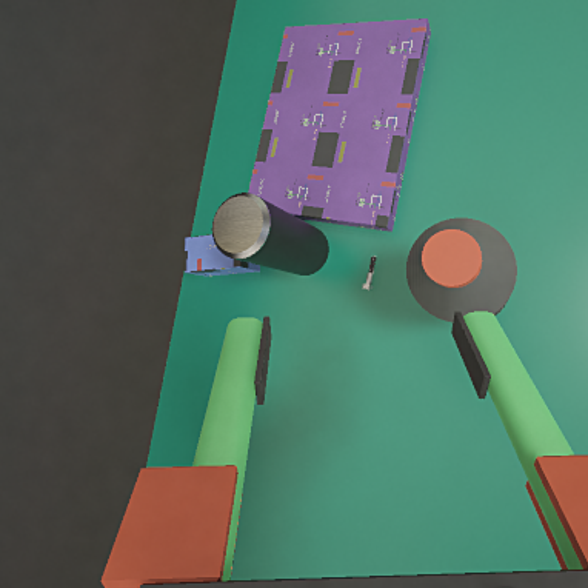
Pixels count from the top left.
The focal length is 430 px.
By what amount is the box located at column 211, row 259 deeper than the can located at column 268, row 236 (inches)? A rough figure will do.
Approx. 5 inches.
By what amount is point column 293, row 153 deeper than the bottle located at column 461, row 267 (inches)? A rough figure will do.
Approx. 9 inches.
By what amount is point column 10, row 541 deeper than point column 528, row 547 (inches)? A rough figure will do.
Approx. 10 inches.
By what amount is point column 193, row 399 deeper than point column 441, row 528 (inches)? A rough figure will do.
Approx. 5 inches.
